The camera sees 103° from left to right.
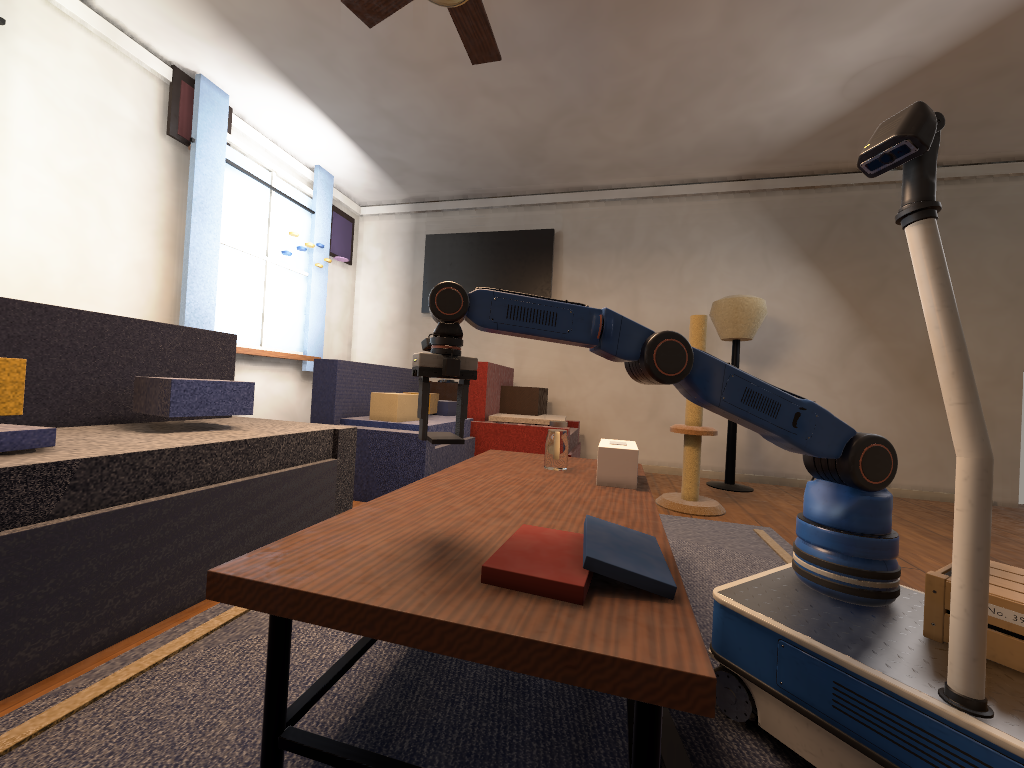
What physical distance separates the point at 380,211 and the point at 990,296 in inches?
228.42

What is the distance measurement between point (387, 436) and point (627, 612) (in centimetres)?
207.1

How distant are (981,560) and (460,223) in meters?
4.622

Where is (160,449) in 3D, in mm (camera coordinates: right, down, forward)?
(-1024, 191, 1185)

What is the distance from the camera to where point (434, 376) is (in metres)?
0.825

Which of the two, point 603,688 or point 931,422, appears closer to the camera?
point 603,688

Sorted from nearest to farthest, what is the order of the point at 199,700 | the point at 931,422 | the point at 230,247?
the point at 199,700 → the point at 230,247 → the point at 931,422

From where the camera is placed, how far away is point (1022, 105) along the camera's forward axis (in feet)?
9.002

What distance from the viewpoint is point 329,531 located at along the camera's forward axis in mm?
815

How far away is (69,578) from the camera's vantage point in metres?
0.976

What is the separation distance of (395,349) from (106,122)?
276.9 centimetres

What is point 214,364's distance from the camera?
2039 mm

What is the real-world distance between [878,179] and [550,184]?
2.863m

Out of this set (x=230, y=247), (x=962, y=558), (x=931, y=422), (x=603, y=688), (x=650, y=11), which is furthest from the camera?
(x=931, y=422)

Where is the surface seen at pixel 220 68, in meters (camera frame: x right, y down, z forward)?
(-2.011, -2.176, 2.806)

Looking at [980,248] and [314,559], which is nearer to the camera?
[314,559]

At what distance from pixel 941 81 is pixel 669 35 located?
1828 mm

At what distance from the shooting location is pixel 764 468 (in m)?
3.731

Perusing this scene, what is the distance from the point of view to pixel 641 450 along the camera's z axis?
4004 millimetres

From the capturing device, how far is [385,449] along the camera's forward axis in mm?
2435

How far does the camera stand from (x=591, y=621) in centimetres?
54.4

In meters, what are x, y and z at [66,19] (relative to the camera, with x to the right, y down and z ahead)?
(-2.505, -2.050, 2.288)
